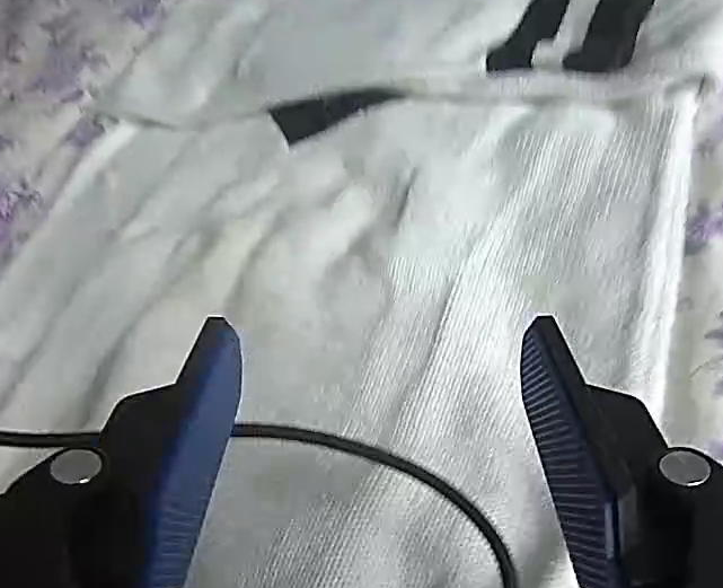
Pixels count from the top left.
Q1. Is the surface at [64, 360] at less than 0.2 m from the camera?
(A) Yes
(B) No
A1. (B)

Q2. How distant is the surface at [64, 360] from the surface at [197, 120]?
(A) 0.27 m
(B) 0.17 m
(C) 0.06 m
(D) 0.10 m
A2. (B)

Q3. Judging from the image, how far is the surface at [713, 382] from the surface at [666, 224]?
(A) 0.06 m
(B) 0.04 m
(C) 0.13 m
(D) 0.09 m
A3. (A)

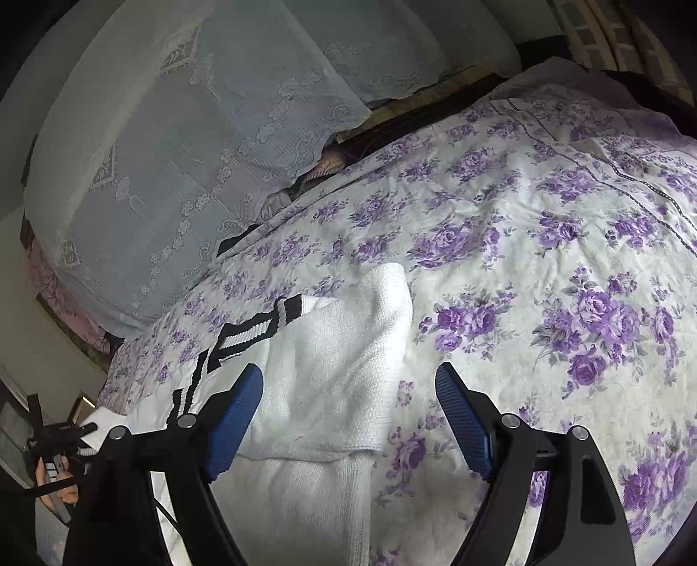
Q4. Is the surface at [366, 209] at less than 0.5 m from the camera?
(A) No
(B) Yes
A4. (B)

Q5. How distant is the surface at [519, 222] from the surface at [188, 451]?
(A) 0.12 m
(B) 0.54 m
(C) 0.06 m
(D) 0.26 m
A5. (D)

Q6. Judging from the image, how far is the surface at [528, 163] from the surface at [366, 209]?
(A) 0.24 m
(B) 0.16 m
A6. (A)

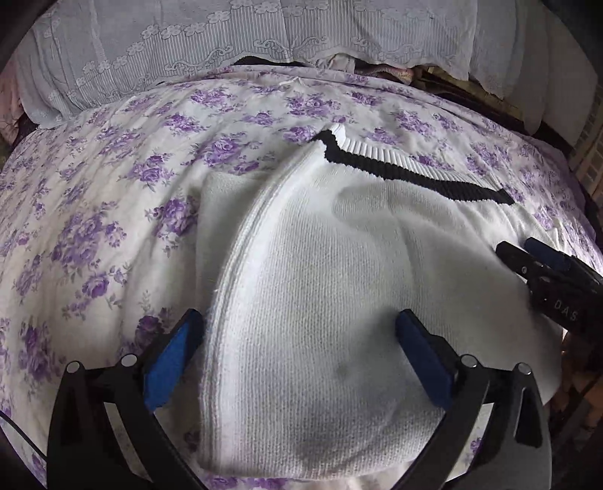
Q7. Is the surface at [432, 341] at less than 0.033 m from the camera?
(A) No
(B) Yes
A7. (A)

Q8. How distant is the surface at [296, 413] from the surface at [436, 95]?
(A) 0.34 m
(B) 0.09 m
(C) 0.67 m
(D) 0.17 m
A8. (C)

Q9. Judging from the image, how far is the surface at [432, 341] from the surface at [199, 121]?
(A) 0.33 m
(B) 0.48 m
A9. (A)

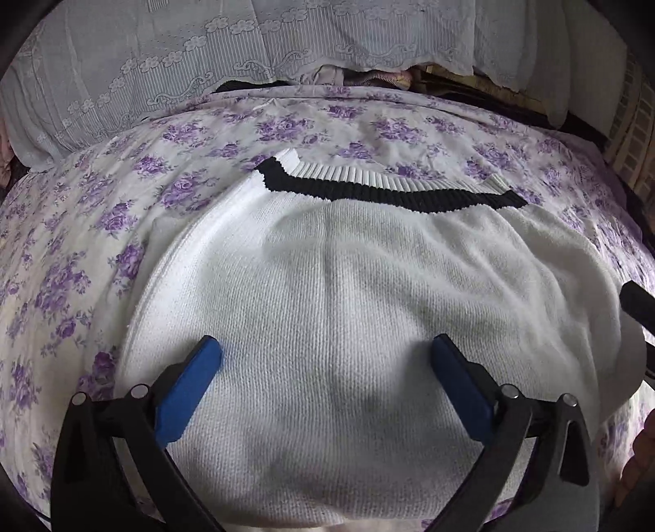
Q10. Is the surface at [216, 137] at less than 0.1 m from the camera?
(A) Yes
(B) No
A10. (B)

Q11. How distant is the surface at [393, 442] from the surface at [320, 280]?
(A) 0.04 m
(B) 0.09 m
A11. (B)

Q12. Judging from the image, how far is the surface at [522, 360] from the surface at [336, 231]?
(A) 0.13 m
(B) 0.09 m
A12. (A)

